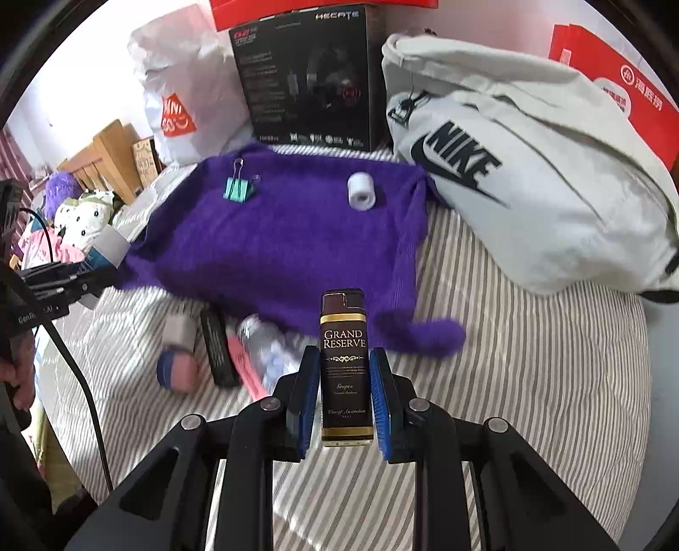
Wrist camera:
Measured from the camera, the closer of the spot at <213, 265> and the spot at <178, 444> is the spot at <178, 444>.
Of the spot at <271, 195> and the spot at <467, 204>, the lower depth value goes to the spot at <467, 204>.
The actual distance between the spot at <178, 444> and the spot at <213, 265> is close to 0.24 metres.
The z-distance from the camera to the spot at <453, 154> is 0.22 metres.
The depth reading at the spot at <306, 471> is 0.16 metres.
